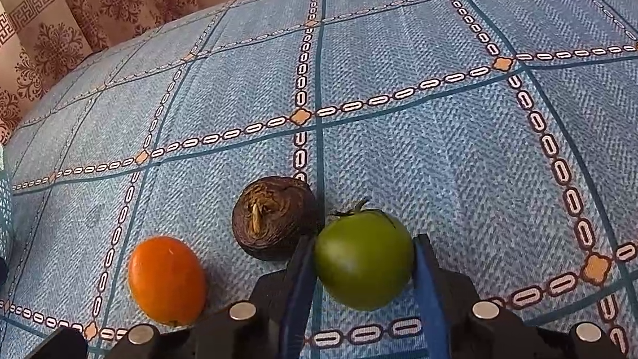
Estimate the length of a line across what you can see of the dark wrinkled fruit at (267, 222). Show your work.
Physical size ≈ 4.1 cm
Edge pixels: (241, 249), (306, 184)
Apparent size = √((306 - 241)² + (249 - 184)²) = 92 px
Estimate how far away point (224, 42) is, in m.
0.32
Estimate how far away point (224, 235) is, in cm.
16.4
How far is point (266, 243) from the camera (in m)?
0.14
